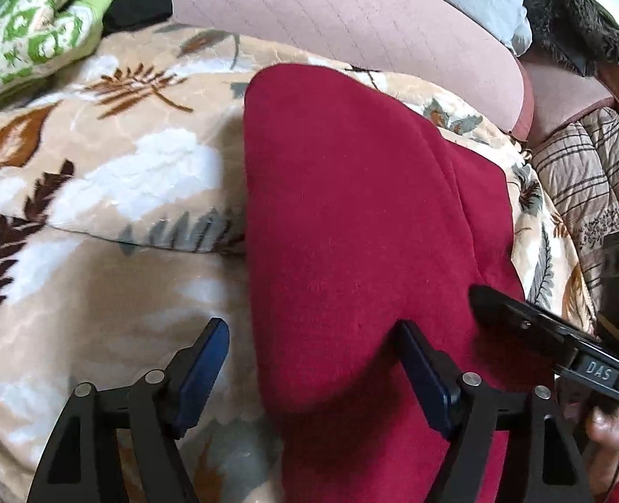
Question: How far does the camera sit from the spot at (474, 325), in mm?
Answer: Approx. 125 millimetres

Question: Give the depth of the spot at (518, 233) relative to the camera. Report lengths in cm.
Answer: Approx. 25 centimetres

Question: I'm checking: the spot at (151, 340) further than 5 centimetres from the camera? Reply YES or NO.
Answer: YES

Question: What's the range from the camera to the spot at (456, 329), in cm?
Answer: Approx. 12 centimetres

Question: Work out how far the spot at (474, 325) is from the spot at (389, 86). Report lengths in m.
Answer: Approx. 0.30 metres

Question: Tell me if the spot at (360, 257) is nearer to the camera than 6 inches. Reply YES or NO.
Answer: YES

